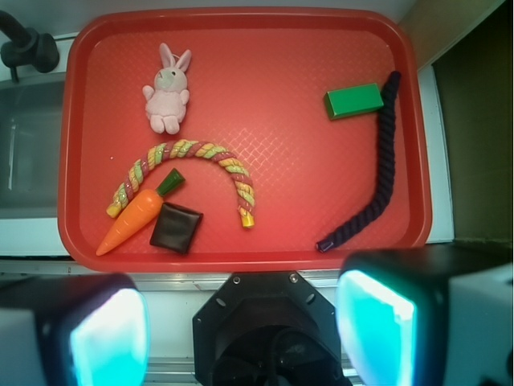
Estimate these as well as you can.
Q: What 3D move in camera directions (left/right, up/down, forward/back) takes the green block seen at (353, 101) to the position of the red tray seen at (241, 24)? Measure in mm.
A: left by 128, up by 103, forward by 19
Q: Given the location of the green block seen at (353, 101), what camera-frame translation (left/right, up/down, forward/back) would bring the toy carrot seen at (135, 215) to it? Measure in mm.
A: right by 240, up by 128, forward by 19
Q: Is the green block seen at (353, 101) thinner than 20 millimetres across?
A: no
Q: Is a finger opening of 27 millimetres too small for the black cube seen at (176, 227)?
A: yes
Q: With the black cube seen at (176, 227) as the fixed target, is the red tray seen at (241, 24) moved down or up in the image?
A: down
